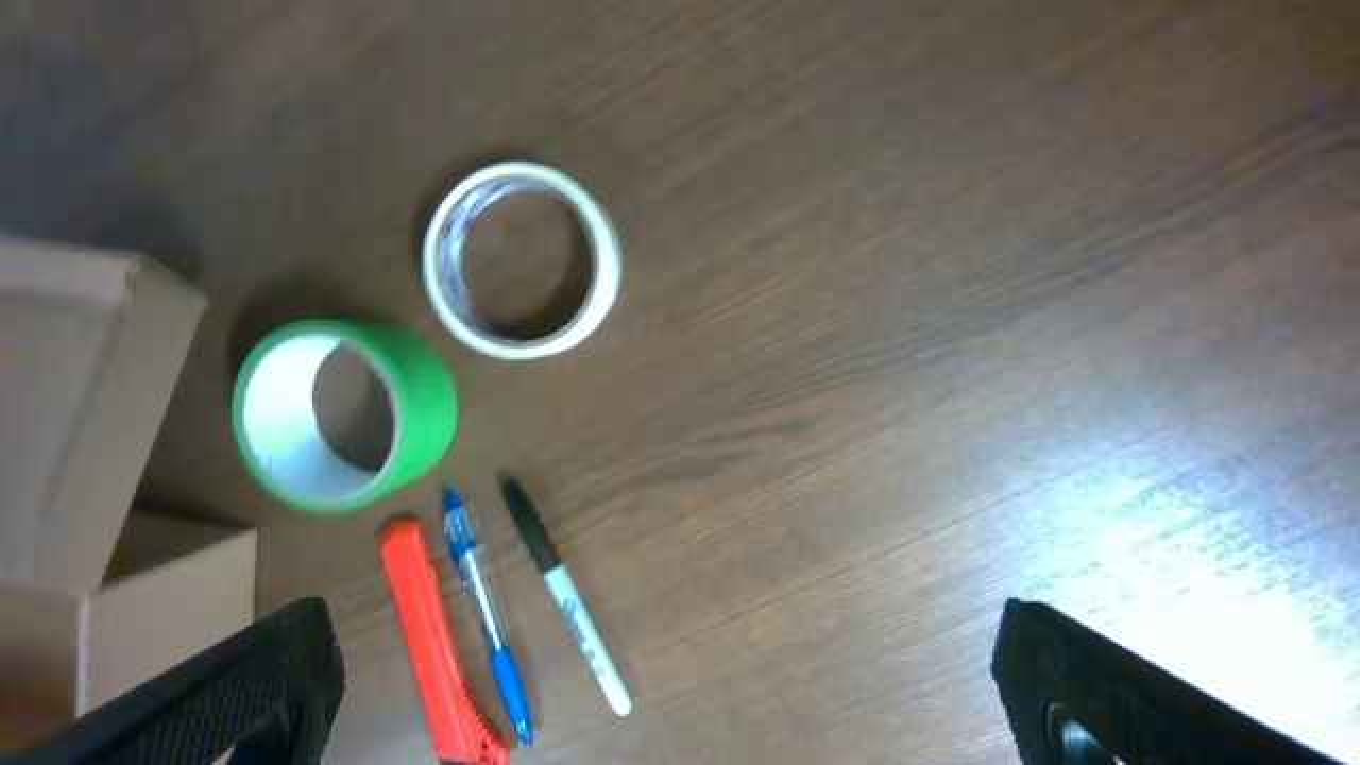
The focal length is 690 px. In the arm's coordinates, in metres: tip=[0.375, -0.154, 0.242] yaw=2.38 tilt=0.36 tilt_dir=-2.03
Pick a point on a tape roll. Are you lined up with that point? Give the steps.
Tape roll: pixel (309, 477)
Going straight down, the gripper lands at: (732, 407)
Gap right in the image ≈ -0.209 m
Gap up in the image ≈ -0.036 m
Image right, in the arm's axes = (cos(yaw), sin(yaw)) = (cos(2.38), sin(2.38)) = (-0.724, 0.690)
Image up, in the arm's axes = (-sin(yaw), cos(yaw)) = (-0.690, -0.724)
Move = gap right · image right + gap up · image up = -0.209 · (-0.724, 0.690) + (-0.036) · (-0.690, -0.724) = (0.176, -0.118) m
Goal = tip + move = (0.375, -0.154) + (0.176, -0.118) = (0.551, -0.272) m
Length of the move = √(0.176² + (-0.118)²) = 0.212 m
Lined up (within 0.02 m)? 0.212 ≥ 0.02, so no
